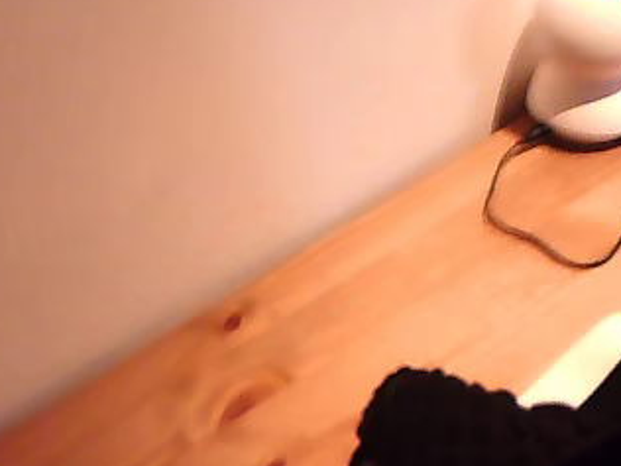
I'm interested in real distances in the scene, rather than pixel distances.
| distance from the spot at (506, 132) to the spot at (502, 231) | 96 mm. |
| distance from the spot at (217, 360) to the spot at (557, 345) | 219 mm. |
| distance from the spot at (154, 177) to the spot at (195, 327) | 121 mm. |
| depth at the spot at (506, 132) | 650 mm. |
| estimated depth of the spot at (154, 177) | 535 mm. |
